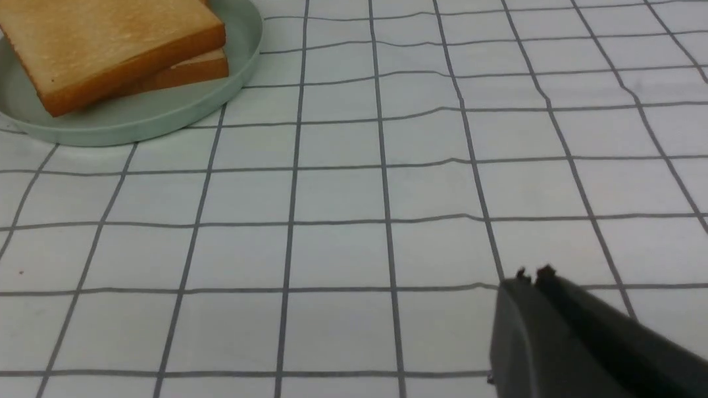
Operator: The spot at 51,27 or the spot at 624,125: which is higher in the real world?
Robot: the spot at 51,27
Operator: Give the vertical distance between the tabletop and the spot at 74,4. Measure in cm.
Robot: 4.4cm
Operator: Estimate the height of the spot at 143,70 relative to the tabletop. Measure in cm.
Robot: 2.4cm
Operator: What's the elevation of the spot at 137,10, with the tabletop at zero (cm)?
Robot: 4.1cm
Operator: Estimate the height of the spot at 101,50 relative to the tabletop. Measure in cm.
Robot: 3.6cm
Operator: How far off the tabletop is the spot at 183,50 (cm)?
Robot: 2.8cm
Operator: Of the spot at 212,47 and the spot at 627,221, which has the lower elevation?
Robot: the spot at 627,221
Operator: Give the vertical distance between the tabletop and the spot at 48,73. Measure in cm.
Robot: 3.4cm
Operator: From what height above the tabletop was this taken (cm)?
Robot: 22.0cm
